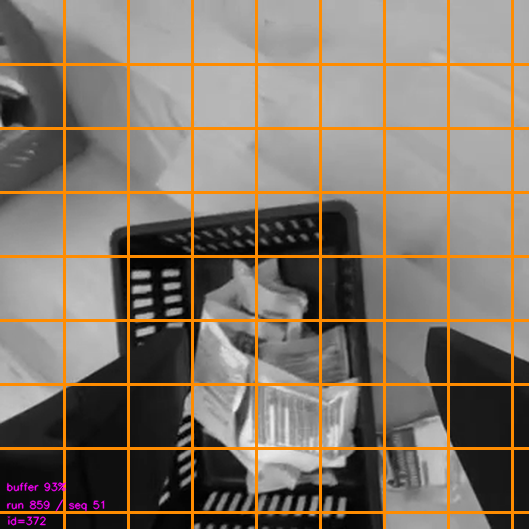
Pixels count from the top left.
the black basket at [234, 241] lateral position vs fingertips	left 2.7 cm
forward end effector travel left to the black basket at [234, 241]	13.0 cm
